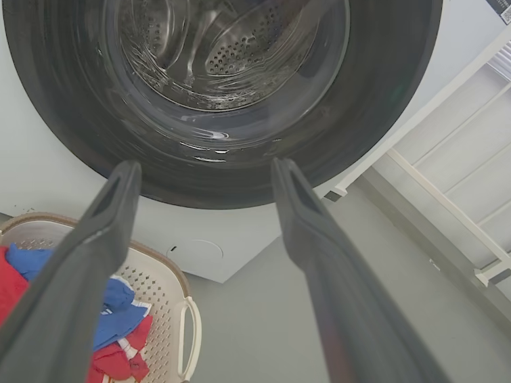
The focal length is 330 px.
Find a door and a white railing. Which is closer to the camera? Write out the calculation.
Door: pixel (61, 60), depth: about 38.7 cm
White railing: pixel (509, 262), depth: about 156.7 cm
Comparison: 38.7 < 156.7
Closer to the camera: door
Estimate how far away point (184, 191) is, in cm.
49.7
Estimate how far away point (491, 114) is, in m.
1.572
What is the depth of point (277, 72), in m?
0.480
